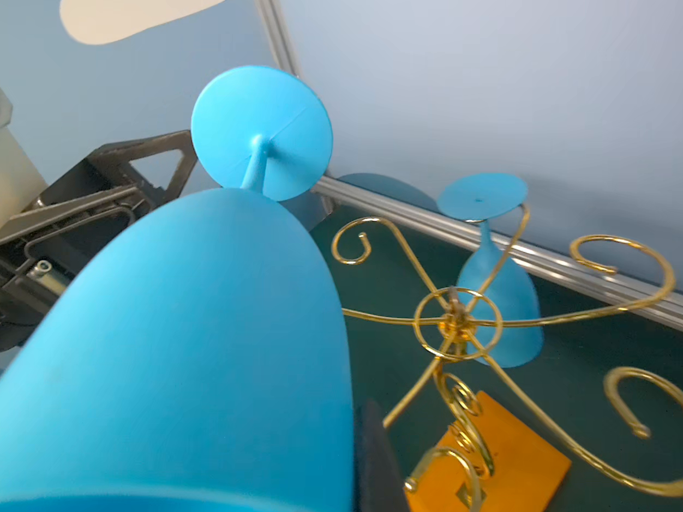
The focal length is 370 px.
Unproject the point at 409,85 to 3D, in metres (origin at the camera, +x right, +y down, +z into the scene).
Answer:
(0.119, -0.280, 0.618)

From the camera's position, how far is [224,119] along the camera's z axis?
166mm

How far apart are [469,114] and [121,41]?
1.963ft

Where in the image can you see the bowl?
(184, 364)

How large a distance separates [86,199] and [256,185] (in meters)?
0.115

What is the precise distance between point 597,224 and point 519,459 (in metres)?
0.319

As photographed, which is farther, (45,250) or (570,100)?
(570,100)

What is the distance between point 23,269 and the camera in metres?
0.209

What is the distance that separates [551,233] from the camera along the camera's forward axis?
59.3 centimetres

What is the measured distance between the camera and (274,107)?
6.37 inches

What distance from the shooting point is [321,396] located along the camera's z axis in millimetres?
67

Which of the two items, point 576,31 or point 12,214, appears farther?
point 576,31

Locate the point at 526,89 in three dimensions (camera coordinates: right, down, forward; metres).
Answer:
(0.254, -0.214, 0.485)

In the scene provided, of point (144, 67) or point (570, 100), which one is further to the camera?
point (144, 67)

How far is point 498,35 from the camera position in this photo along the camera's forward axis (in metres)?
0.465

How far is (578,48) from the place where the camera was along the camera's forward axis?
413 mm

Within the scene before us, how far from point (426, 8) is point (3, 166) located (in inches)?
20.85

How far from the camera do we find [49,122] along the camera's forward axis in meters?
0.576

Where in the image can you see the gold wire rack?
(454, 317)
